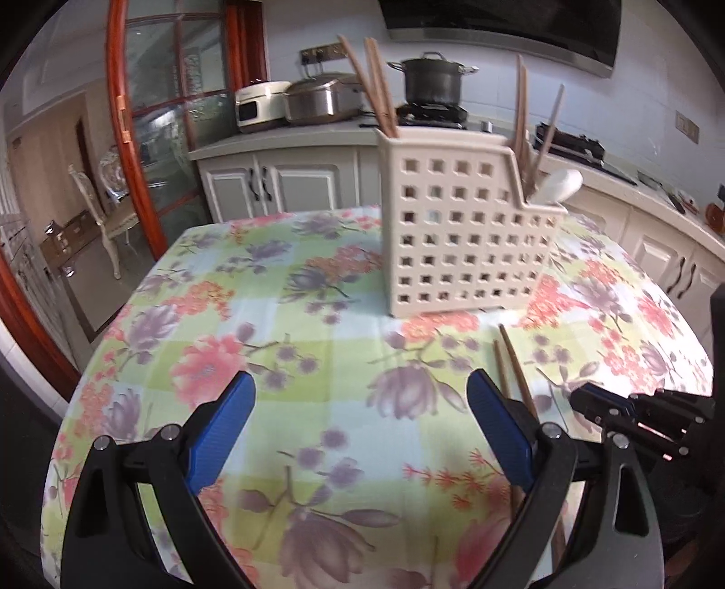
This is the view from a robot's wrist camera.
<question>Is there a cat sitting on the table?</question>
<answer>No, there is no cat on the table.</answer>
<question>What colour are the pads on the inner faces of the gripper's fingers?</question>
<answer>Blue</answer>
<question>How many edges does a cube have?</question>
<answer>A cube has 12 edges.</answer>
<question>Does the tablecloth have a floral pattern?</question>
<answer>Yes, it does.</answer>
<question>Estimate the camera's range to the dark pot located at (432, 81). Measure in mm. Number only.</question>
<answer>633</answer>
<question>What distance is the spot at (179, 137) from the camera at (mm)? Number only.</question>
<answer>959</answer>
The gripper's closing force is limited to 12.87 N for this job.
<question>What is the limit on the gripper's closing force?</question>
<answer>The closing force is limited to 12.87 N.</answer>
<question>I'm trying to tell which is farther from the camera, the spot at (317, 523) or the spot at (323, 458).</question>
<answer>spot at (323, 458)</answer>
